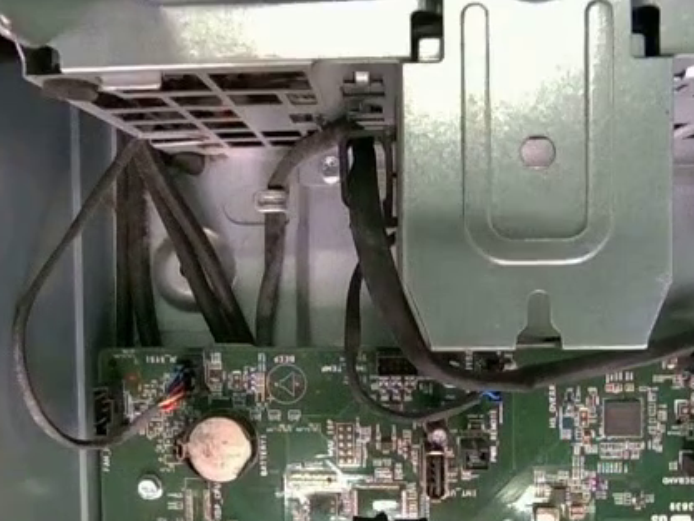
- Estimate the camera's range to the grey metal drive cage seen at (533, 127). Use centimetres. Tell me briefly.
- Roughly 11.8 cm.
- Distance of pixel (370, 396) relative to the grey metal drive cage seen at (533, 127)? Use centimetres. Tell me briefly.
- Around 10.8 cm, point to point.
- Depth-wise, how much farther is pixel (521, 448) than pixel (45, 268)? Use centimetres. Tell me briefly.
- About 2.6 cm further away.
